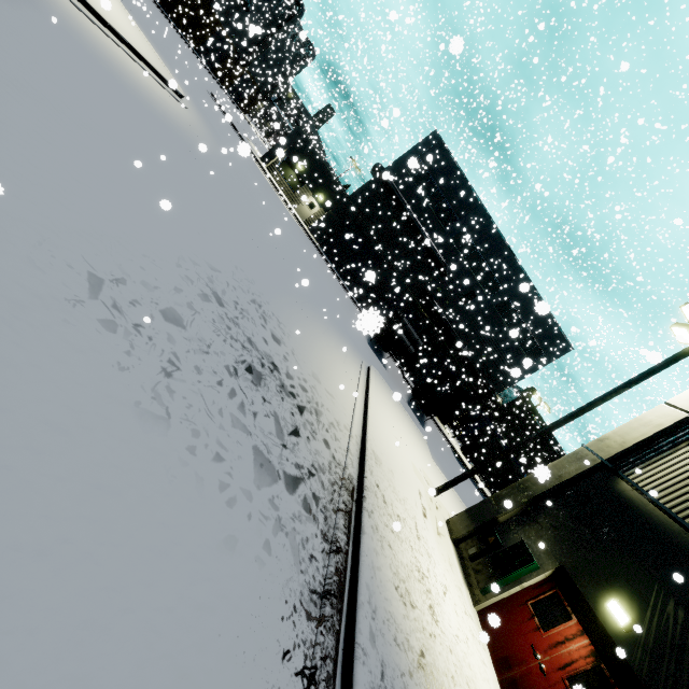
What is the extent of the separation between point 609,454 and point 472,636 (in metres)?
6.16

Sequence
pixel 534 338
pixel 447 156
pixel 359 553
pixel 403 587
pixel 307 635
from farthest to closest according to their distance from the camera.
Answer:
pixel 534 338 > pixel 447 156 > pixel 403 587 > pixel 359 553 > pixel 307 635

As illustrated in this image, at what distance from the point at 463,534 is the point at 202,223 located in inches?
450

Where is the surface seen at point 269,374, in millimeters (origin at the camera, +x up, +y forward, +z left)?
(-585, 6805, 1478)

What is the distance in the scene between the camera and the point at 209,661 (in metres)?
2.67

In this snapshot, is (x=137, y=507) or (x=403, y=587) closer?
(x=137, y=507)

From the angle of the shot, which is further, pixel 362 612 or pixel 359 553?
pixel 359 553

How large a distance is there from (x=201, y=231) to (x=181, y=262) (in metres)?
2.25

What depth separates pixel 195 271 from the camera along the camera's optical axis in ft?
21.7

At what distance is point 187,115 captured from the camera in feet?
51.1

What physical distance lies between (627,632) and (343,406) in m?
7.24

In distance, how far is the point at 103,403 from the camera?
10.5 ft

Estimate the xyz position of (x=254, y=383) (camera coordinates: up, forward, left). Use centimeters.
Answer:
(-69, 603, 157)

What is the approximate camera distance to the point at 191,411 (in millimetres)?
4156

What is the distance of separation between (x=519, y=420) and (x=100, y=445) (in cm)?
5144

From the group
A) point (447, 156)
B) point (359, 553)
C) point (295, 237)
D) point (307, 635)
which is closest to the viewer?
point (307, 635)

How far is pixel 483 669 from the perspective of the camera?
6.71 m

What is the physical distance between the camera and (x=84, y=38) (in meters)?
9.16

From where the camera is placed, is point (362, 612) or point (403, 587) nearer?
point (362, 612)

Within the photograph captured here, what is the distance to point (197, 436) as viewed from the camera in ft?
13.2

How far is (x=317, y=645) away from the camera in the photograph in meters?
3.65

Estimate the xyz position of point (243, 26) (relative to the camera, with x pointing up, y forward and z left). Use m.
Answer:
(45.71, 49.50, 14.46)

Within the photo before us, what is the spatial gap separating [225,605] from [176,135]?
531 inches
